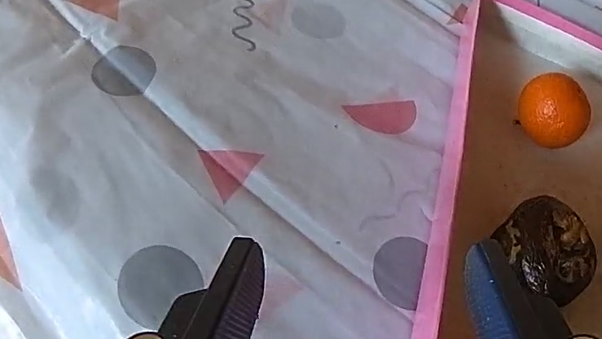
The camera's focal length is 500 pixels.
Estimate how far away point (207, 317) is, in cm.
8.3
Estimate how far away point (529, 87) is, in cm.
24.2
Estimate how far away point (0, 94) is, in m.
0.178
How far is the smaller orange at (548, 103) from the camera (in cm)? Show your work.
Real span ≈ 3.7 cm
Edge pixels: (532, 79), (574, 141)
Apparent span = sqrt((574 - 532)^2 + (141 - 79)^2) = 75 px
Depth = focal length * real span / apparent span = 500 * 3.7 / 75 = 24.7 cm
